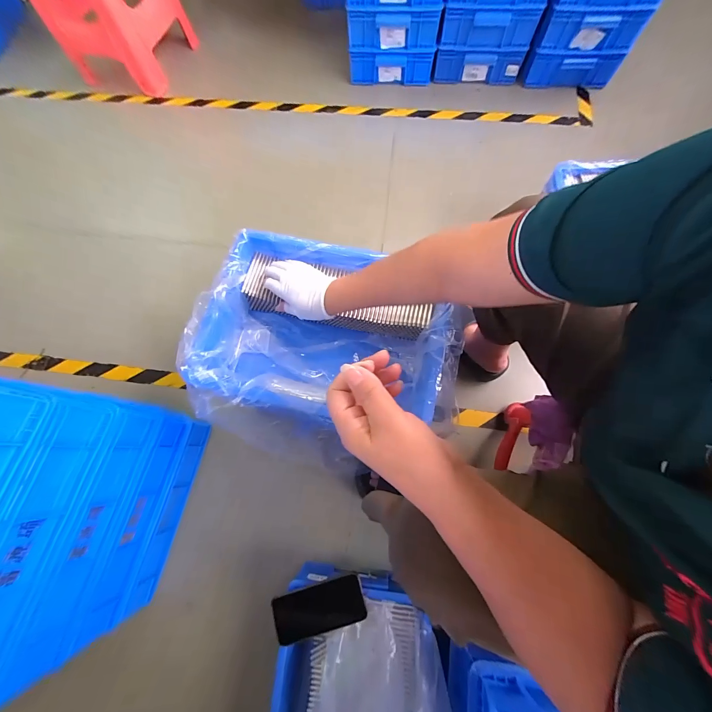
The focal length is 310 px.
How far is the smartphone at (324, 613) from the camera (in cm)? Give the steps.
Opposite edges: (274, 624), (363, 594)
Physical span across the view: about 16.8 cm
Apparent span = sqrt((363 - 274)^2 + (624 - 594)^2) = 94 px
Depth = focal length * physical span / apparent span = 310 * 16.8 / 94 = 55.4 cm
